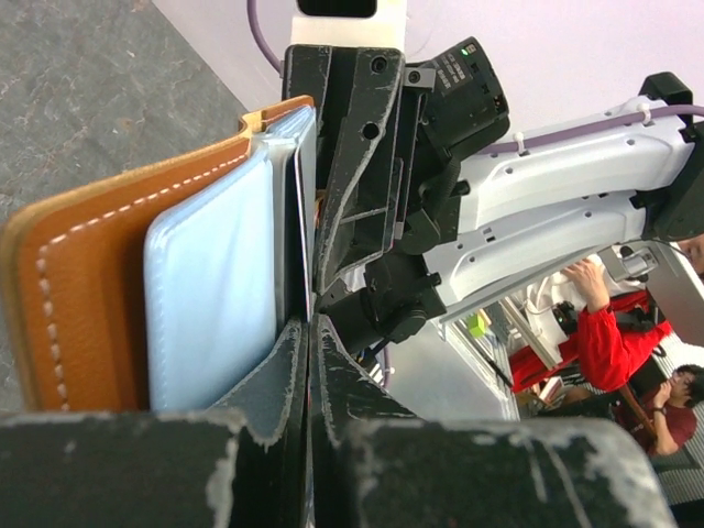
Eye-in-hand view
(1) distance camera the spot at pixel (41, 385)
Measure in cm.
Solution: 6.7 centimetres
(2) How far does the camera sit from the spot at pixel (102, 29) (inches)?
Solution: 19.7 inches
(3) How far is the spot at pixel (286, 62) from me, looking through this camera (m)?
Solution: 0.233 metres
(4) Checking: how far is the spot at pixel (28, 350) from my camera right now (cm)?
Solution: 6.5 centimetres
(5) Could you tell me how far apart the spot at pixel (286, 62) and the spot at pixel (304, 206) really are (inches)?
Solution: 5.1 inches
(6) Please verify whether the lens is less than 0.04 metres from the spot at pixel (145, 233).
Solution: Nope
